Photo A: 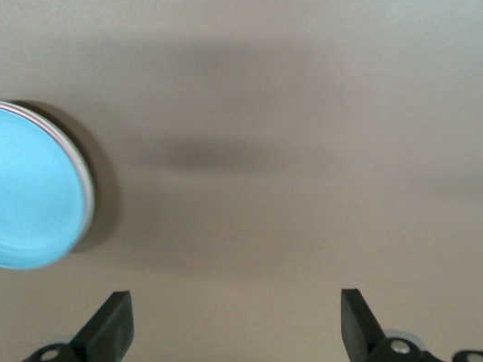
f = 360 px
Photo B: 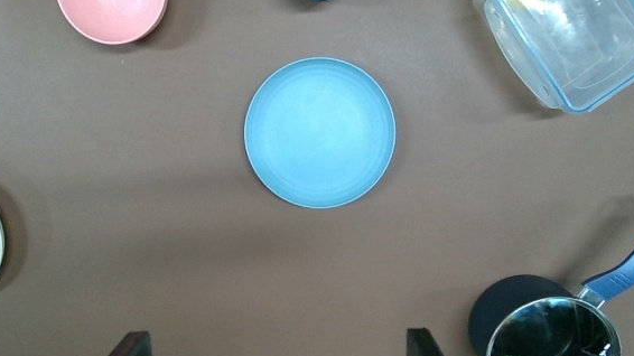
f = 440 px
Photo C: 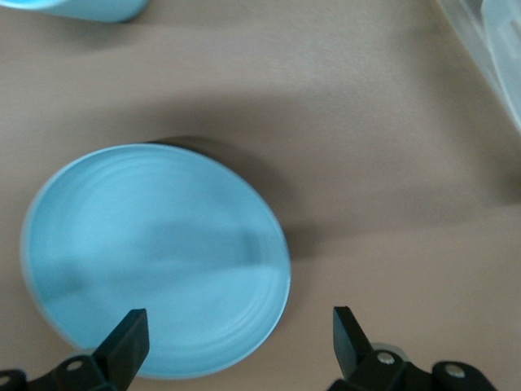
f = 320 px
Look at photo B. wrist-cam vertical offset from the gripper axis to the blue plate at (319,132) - Up: 71 millimeters.
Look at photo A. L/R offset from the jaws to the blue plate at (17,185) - Left: 283 millimeters.
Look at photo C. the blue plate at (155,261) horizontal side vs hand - Left.
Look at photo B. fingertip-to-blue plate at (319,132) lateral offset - Right: 29 millimeters.
